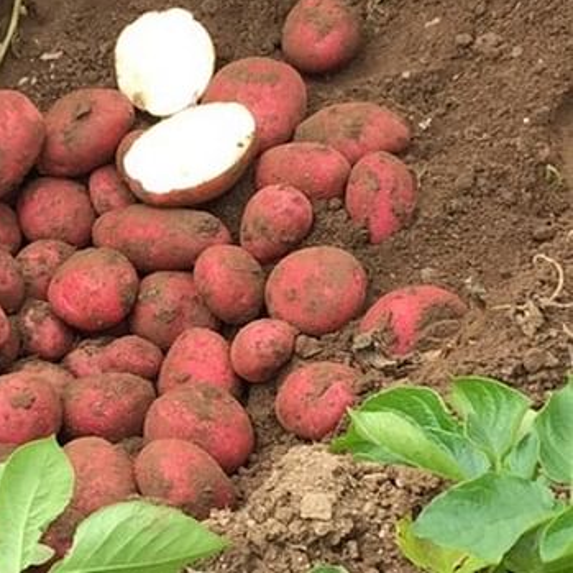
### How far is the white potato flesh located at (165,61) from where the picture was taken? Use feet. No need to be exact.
around 6 ft

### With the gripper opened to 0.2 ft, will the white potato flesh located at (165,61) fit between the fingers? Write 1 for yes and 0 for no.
0

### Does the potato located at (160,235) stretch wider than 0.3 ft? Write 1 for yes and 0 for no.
0

